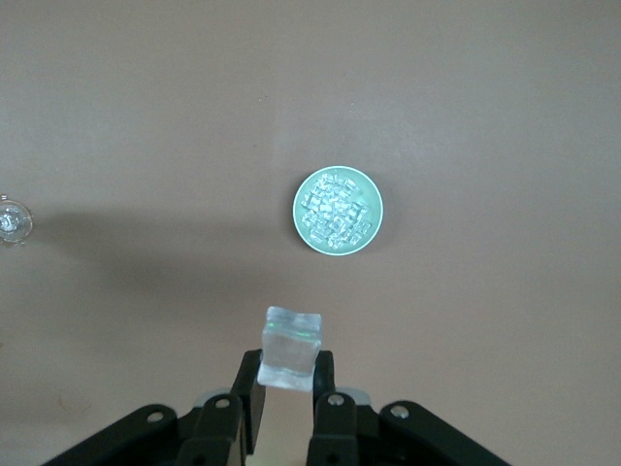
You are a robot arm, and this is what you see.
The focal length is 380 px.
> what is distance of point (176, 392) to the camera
26.3 inches
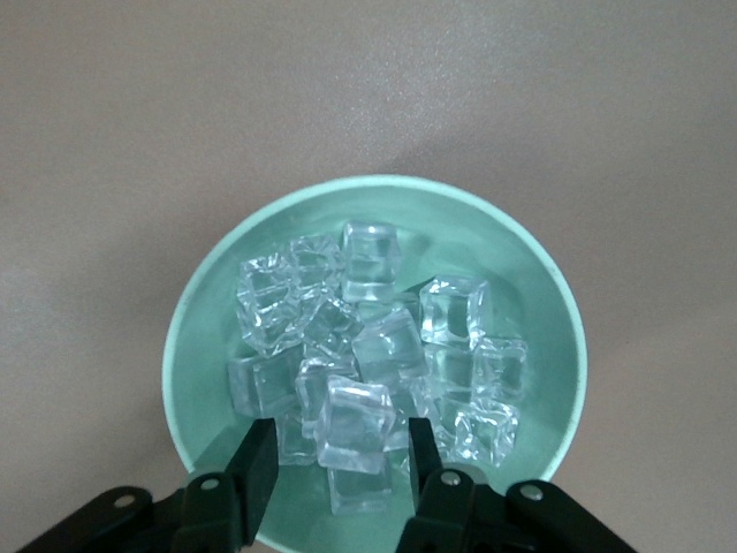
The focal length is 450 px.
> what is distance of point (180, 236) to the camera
7.1 inches
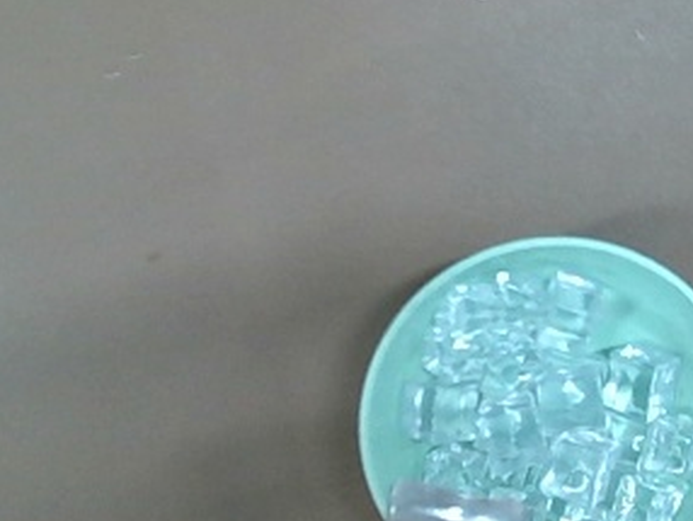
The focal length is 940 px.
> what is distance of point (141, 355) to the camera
15.3 inches
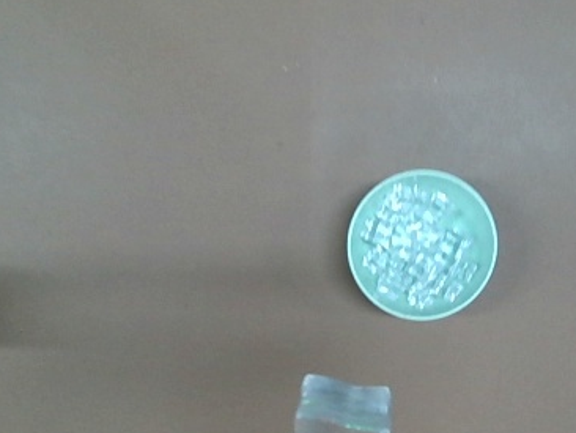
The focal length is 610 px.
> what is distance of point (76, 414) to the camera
25.4 inches
